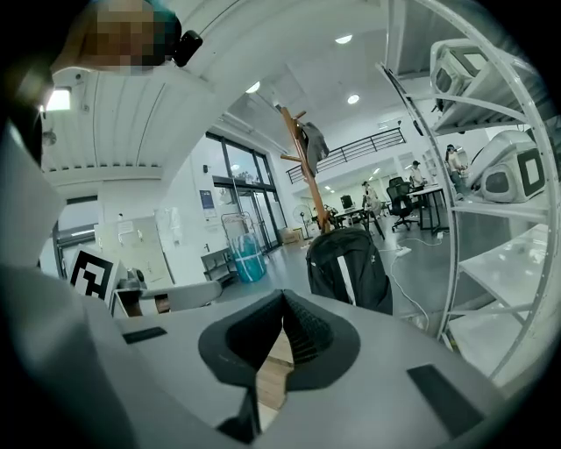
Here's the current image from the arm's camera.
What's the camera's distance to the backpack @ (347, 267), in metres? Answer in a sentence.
Looking through the camera, the backpack @ (347, 267) is about 0.43 metres away.

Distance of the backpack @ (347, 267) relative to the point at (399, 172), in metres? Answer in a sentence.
The distance separating the point at (399, 172) and the backpack @ (347, 267) is roughly 6.11 metres.

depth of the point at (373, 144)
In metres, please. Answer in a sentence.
In this image, the depth of the point at (373, 144) is roughly 4.39 metres.

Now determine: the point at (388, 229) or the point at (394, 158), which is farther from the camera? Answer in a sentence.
Comparing how far the point at (388, 229) and the point at (394, 158) are from the camera, the farther is the point at (394, 158).

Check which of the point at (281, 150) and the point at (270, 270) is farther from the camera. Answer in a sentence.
Between the point at (281, 150) and the point at (270, 270), the more distant from the lens is the point at (281, 150).

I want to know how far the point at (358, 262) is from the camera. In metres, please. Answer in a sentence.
Seen from the camera, the point at (358, 262) lies at a depth of 0.39 metres.

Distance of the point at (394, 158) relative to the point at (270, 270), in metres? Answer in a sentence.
The vector from the point at (270, 270) to the point at (394, 158) has a length of 6.14 metres.

